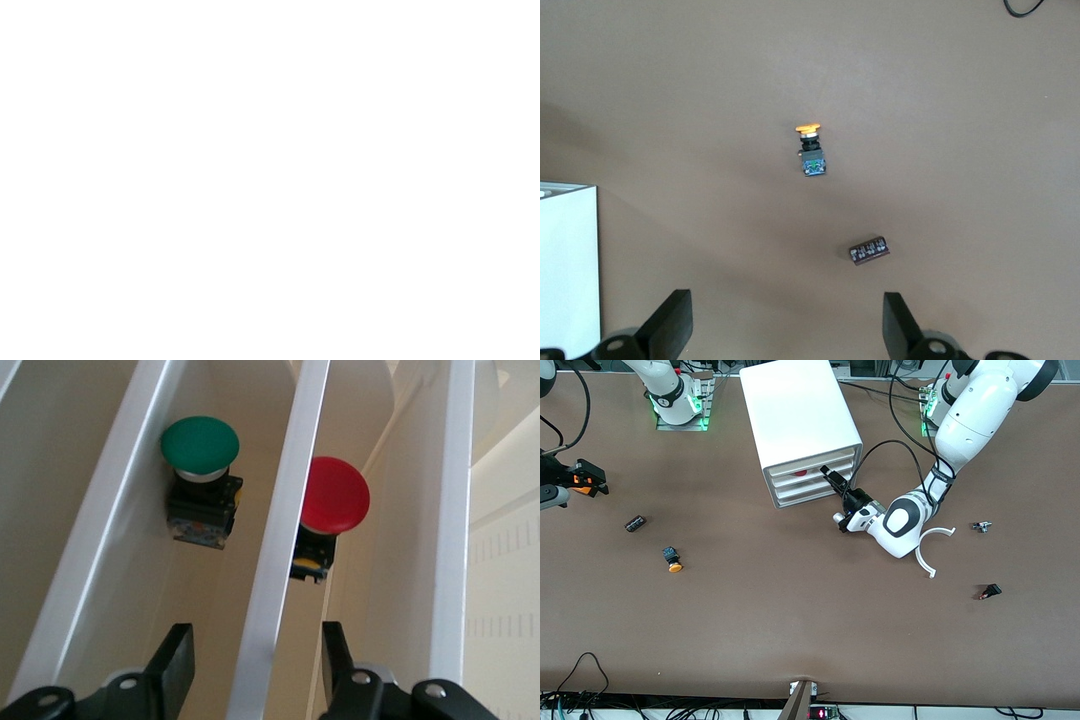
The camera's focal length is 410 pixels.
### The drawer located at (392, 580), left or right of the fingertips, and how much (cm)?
right by 6.5 cm

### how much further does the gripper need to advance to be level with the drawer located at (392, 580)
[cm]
roughly 4.1 cm

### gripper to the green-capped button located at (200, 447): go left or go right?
left

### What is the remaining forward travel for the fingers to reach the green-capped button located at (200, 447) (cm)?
roughly 4.4 cm

